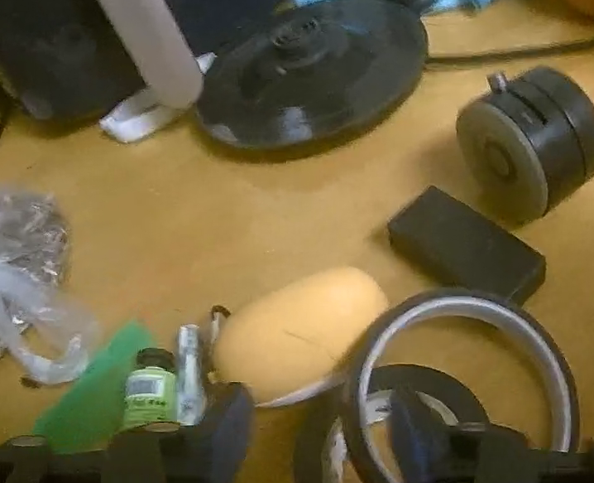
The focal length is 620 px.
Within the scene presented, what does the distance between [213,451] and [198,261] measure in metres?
0.174

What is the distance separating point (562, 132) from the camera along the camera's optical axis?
0.204 m

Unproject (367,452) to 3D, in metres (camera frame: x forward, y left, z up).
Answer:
(0.170, -0.020, -0.060)

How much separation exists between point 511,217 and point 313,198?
0.085m

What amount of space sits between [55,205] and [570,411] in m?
0.278

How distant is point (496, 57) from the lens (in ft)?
0.960

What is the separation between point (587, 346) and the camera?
189mm

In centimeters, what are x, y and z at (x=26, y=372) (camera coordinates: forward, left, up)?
(25.9, 12.4, -5.8)

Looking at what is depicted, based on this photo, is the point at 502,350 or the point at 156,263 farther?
the point at 156,263

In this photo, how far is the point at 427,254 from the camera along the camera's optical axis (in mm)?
222

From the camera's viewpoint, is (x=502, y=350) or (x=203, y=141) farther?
(x=203, y=141)

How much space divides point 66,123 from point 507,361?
31.1 cm

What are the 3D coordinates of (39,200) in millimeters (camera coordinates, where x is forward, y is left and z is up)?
(329, 145, 24)

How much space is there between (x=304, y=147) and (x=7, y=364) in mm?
176

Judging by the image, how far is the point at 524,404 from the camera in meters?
0.186

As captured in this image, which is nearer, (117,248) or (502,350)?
(502,350)

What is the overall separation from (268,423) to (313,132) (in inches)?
5.24

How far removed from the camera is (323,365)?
7.75 inches

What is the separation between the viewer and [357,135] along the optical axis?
28.3 cm

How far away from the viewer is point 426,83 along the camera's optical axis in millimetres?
291

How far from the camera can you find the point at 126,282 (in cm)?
27.7
